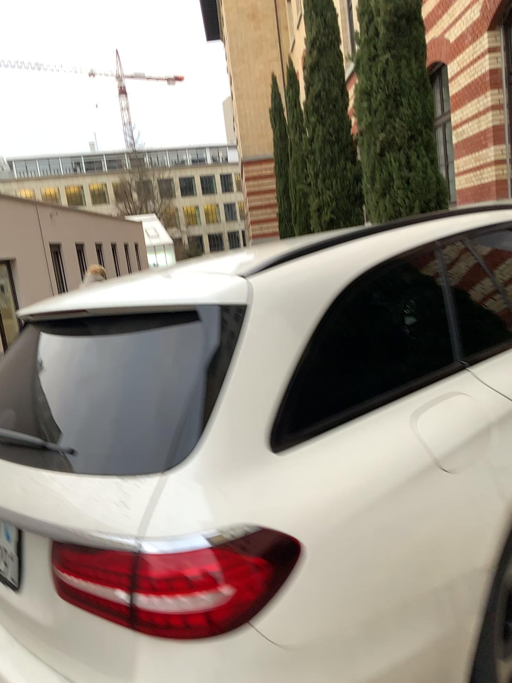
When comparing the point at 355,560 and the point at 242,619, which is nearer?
the point at 242,619

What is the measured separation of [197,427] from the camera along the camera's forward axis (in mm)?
1111

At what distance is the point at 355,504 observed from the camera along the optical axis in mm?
1118

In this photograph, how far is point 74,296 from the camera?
4.87ft

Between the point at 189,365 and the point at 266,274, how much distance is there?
0.32 metres

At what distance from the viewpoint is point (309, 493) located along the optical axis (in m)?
1.09

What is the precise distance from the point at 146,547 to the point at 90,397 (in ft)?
1.31

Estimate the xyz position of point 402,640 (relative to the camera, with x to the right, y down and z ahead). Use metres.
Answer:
(0.30, 0.61, 1.13)

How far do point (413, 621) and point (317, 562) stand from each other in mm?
287

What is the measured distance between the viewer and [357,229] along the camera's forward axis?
168 centimetres

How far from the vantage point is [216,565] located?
38.7 inches

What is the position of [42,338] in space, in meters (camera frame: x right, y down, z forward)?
(-0.62, 0.01, 1.67)

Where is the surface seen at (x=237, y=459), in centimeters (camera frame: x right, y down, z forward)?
(-3, 24, 110)

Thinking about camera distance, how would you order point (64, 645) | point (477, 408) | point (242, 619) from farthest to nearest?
point (477, 408)
point (64, 645)
point (242, 619)

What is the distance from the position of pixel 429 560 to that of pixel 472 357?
622mm

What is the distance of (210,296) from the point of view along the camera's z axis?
128 centimetres

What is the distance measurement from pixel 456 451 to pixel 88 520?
0.83 metres

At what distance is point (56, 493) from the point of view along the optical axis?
117 centimetres

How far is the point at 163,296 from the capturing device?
133 centimetres

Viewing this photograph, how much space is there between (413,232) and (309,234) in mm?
316

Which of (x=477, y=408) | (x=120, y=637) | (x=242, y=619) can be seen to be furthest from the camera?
(x=477, y=408)

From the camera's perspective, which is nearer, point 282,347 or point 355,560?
point 355,560

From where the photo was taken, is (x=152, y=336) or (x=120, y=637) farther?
(x=152, y=336)
